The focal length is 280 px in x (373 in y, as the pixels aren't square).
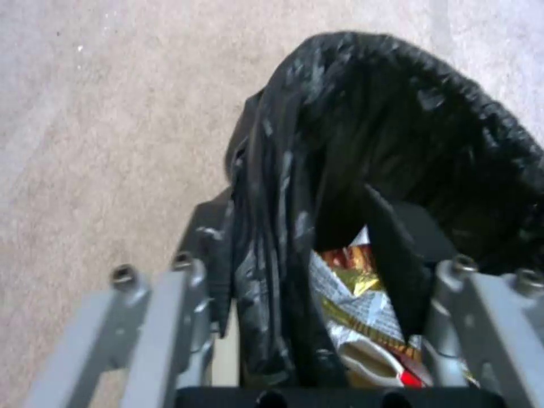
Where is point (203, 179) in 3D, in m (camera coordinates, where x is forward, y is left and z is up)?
(0.443, 0.104, 0.034)

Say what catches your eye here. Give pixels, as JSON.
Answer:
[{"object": "liner", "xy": [363, 130]}]

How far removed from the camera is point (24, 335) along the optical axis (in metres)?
0.349

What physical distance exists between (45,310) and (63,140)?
0.213 metres

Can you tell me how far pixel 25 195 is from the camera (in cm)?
41.6

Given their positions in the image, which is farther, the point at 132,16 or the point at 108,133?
the point at 132,16

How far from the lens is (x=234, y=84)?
0.521 metres

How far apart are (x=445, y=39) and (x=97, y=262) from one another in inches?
30.33

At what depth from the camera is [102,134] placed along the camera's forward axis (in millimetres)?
463

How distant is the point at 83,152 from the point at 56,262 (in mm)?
141

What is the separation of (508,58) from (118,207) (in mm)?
840

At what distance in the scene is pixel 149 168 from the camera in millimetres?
446

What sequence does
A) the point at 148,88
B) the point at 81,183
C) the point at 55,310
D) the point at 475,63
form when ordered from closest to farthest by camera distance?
the point at 55,310 < the point at 81,183 < the point at 148,88 < the point at 475,63

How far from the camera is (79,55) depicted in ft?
1.719

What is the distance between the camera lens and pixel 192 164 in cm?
45.3

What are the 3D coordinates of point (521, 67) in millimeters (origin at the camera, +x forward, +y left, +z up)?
(611, -571, 239)

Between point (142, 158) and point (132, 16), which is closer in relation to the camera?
point (142, 158)

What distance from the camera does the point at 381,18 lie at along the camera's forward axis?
63.1cm
